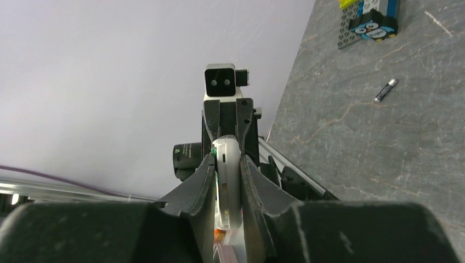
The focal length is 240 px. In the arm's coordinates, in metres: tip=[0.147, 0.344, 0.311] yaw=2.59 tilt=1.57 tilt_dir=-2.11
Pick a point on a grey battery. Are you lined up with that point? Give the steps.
Grey battery: pixel (392, 81)
Spot straight below the gripper: right of the picture
Error right in the picture ≈ -0.002 m
Error up in the picture ≈ 0.219 m
Picture right, in the arm's axes = (cos(yaw), sin(yaw)) = (cos(2.59), sin(2.59)) = (-0.852, 0.524)
Picture up, in the arm's axes = (-sin(yaw), cos(yaw)) = (-0.524, -0.852)
Move = error right × picture right + error up × picture up = -0.002 × (-0.852, 0.524) + 0.219 × (-0.524, -0.852) = (-0.113, -0.188) m
Target = tip + move = (0.147, 0.344) + (-0.113, -0.188) = (0.034, 0.156) m
Length of the move = √((-0.113)² + (-0.188)²) = 0.219 m
Lined up (within 0.02 m)? 0.219 ≥ 0.02, so no
